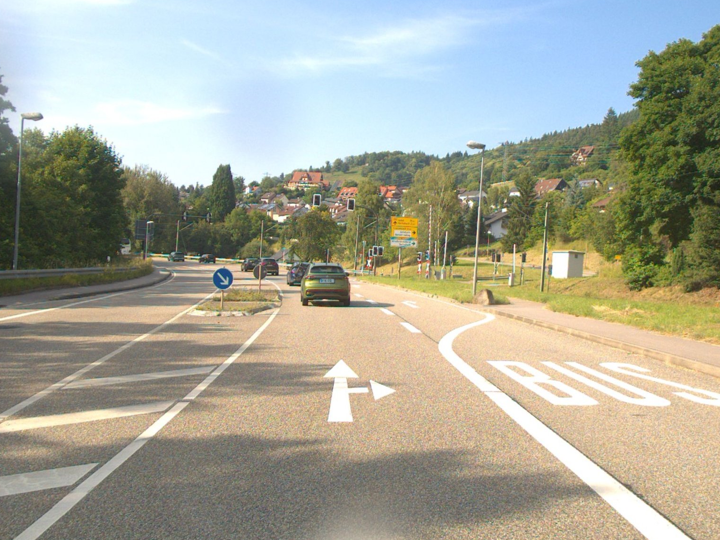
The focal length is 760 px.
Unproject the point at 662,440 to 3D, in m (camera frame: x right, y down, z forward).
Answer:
(2.79, 1.50, 6.96)

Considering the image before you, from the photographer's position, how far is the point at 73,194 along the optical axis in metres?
52.5

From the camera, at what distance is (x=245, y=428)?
7.42 m

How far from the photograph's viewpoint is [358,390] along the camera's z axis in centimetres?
976

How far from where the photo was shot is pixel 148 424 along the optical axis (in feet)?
24.7

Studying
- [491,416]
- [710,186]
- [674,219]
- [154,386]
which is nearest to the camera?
[491,416]

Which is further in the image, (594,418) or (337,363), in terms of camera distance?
(337,363)

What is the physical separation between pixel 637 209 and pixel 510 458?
5416cm

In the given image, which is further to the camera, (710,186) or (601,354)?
(710,186)

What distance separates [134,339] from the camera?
51.6 feet

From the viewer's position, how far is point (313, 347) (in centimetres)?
1461

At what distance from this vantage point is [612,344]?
15151 mm

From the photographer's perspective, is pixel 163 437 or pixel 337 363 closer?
pixel 163 437

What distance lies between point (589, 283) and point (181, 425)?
62.5 metres

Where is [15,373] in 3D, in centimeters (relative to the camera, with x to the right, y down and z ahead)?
(-485, 140, 1094)

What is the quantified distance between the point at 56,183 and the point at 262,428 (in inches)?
1940

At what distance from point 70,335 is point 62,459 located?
1099 cm

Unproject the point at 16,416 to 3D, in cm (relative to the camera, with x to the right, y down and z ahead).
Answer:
(-351, 143, 793)

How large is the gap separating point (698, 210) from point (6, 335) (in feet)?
155

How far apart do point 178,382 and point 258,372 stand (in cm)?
137

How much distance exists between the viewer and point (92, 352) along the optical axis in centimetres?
1353

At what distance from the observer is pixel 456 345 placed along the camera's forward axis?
1517 cm

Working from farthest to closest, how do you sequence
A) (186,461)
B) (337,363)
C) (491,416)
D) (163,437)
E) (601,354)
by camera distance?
1. (601,354)
2. (337,363)
3. (491,416)
4. (163,437)
5. (186,461)
